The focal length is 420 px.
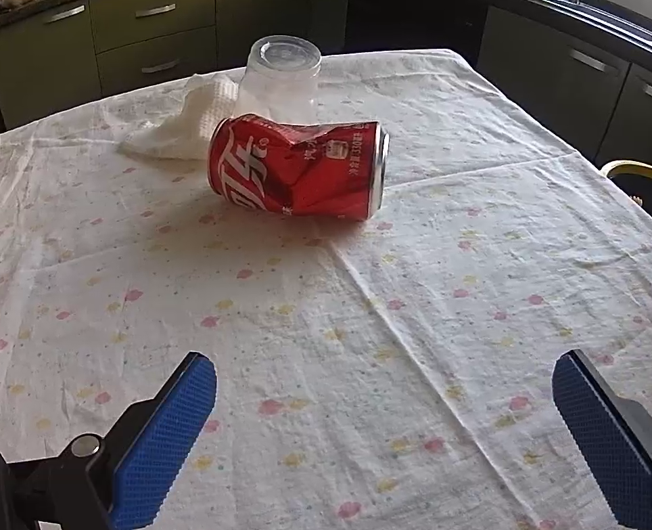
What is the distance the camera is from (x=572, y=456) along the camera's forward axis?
0.527ft

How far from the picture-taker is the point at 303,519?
0.491ft

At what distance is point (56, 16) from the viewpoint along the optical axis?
972 mm

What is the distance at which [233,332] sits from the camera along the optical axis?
0.706 ft

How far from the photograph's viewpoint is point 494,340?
21.2 centimetres

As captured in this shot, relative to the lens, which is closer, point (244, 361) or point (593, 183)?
point (244, 361)

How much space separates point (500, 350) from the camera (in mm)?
208

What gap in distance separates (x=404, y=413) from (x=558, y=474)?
0.268 ft

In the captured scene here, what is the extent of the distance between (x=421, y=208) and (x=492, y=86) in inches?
11.17

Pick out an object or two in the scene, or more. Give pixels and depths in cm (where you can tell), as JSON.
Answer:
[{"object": "clear upturned tub", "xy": [282, 79]}, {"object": "crumpled white tissue", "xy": [180, 123], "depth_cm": 33.5}, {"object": "crushed red can", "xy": [299, 167], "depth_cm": 24.2}, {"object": "white cloth", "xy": [519, 238], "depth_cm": 27.0}, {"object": "worktop", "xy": [383, 340], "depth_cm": 21.4}]

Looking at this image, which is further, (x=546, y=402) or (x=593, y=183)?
(x=593, y=183)

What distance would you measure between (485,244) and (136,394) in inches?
9.12

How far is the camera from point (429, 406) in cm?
18.6

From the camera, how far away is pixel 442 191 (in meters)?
0.305

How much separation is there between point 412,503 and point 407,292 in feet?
0.395

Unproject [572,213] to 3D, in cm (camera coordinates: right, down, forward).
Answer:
(19.8, -4.0, 29.3)

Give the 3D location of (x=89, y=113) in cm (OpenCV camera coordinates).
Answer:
(-24.6, -14.8, 35.5)

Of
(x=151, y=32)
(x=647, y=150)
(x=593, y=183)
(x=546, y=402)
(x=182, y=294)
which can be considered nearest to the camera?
(x=546, y=402)
